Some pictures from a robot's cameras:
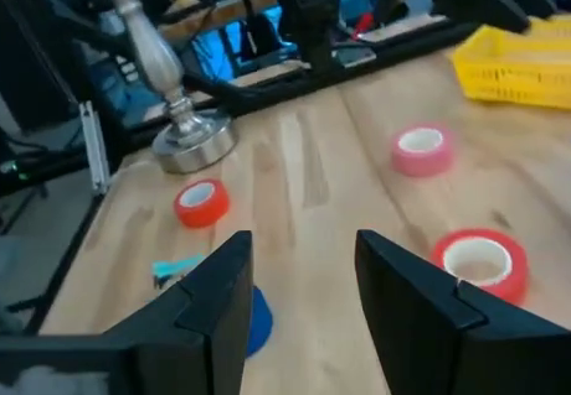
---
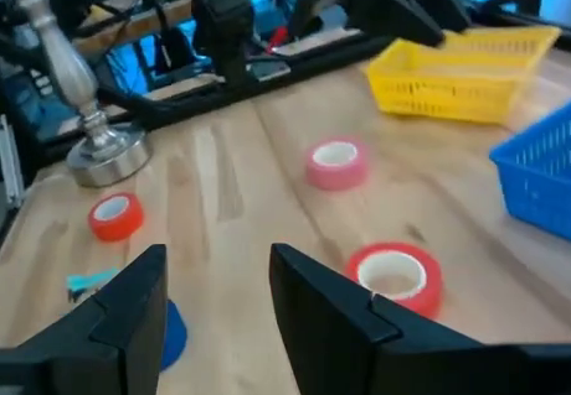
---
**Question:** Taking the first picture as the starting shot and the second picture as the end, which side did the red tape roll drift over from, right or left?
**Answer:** right

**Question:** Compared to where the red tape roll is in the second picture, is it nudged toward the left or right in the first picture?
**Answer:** right

